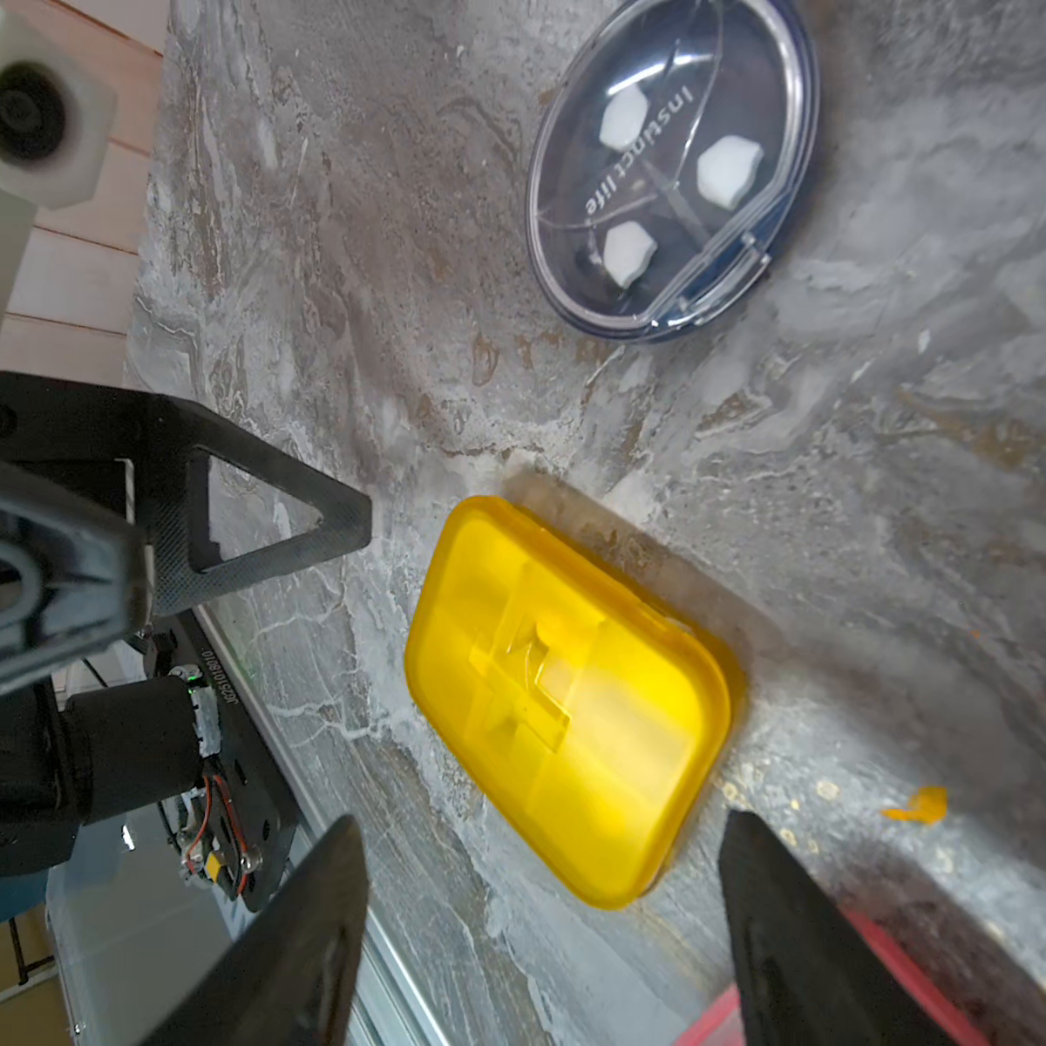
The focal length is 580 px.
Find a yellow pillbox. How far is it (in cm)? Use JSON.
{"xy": [566, 699], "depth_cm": 14.9}
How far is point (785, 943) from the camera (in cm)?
7.1
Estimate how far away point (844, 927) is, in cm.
6.9
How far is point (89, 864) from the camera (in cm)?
54.7
